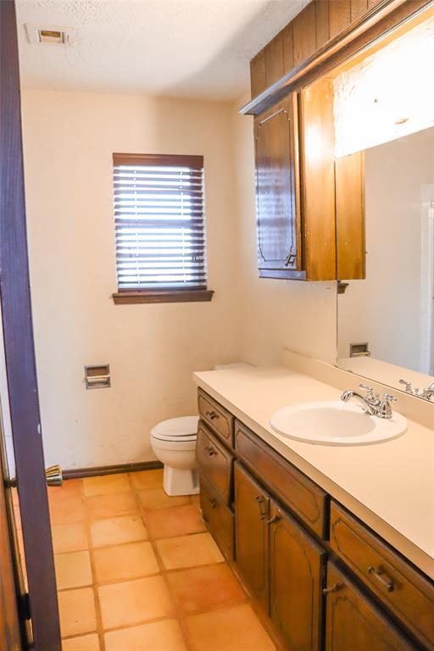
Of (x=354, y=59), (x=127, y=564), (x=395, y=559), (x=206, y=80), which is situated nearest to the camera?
(x=395, y=559)

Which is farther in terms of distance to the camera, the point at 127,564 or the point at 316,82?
the point at 127,564

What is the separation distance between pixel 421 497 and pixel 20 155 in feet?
3.73

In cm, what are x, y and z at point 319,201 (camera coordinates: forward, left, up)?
(221, -43, 52)

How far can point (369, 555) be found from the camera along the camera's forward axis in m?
1.25

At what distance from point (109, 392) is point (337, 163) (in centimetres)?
209

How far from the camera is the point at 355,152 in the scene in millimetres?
2109

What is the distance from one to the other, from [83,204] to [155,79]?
2.82 ft

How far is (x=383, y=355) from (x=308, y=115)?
102 cm

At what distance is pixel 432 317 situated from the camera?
1.82 metres

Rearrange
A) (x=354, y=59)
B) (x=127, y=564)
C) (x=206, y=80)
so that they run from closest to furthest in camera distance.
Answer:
(x=354, y=59) → (x=127, y=564) → (x=206, y=80)

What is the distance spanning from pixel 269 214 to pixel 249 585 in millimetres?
1620

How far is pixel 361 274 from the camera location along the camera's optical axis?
2.20 metres

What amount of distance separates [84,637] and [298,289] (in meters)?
1.83

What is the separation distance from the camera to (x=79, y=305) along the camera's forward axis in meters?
3.37

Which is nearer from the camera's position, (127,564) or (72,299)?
(127,564)

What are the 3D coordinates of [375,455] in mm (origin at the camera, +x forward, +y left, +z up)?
(1540, -462, -379)

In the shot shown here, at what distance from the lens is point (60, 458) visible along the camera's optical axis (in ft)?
11.3

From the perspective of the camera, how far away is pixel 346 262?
2.22m

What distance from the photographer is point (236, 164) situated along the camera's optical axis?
11.4 ft

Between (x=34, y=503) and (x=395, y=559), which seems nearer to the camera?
(x=34, y=503)

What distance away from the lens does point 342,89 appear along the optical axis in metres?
2.12

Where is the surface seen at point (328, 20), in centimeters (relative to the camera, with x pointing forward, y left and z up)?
(196, -41, 113)
